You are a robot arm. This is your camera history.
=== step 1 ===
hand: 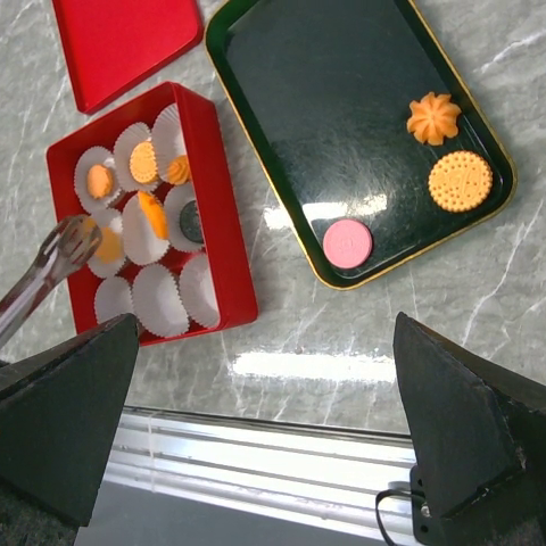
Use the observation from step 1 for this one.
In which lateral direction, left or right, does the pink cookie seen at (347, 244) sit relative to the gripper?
right
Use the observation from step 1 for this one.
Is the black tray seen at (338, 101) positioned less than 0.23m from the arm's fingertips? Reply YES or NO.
NO
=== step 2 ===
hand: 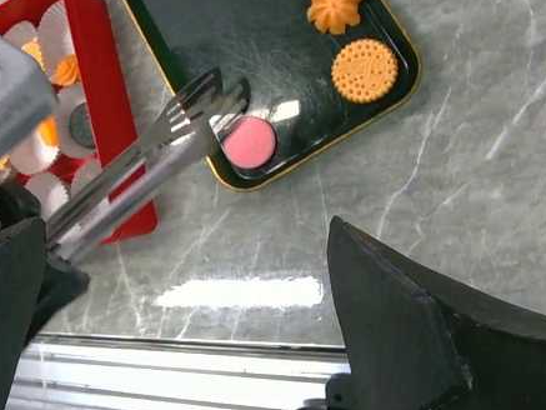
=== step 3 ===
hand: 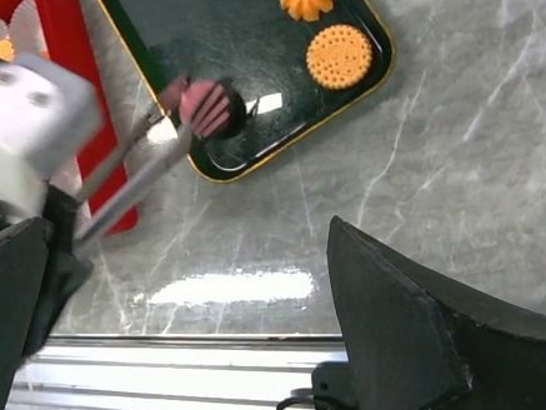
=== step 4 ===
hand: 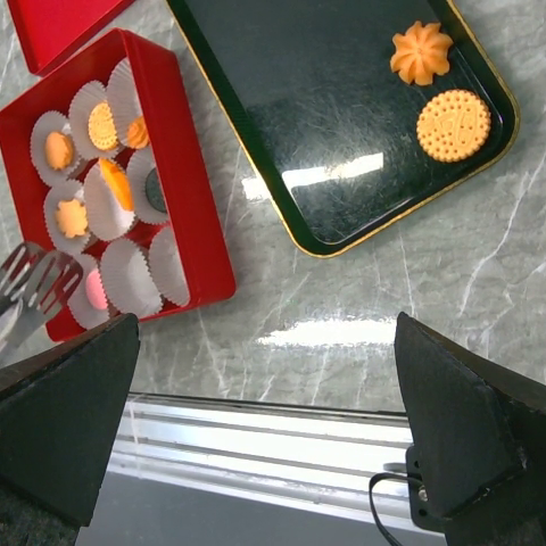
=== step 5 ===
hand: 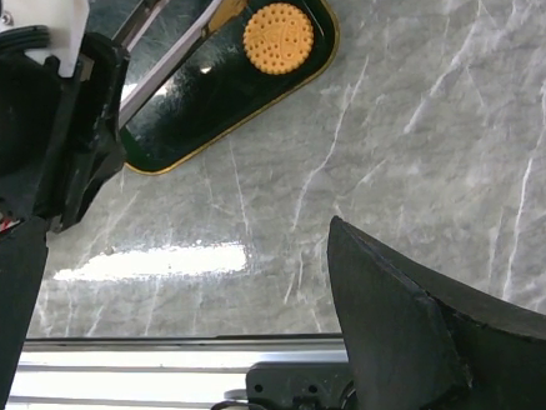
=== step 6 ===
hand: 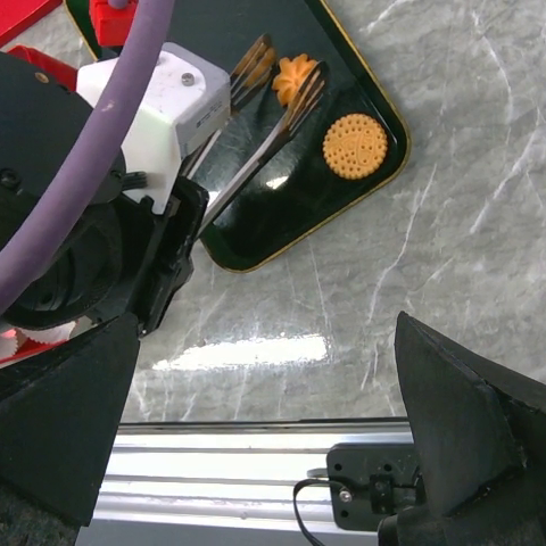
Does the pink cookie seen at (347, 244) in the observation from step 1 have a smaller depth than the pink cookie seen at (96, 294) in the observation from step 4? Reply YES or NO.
YES
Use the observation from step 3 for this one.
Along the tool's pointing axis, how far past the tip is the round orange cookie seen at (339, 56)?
0.221m
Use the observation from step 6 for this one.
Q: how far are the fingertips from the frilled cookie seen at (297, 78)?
0.252m
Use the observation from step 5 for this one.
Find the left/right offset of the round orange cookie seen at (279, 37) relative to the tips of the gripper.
right: 0.058m
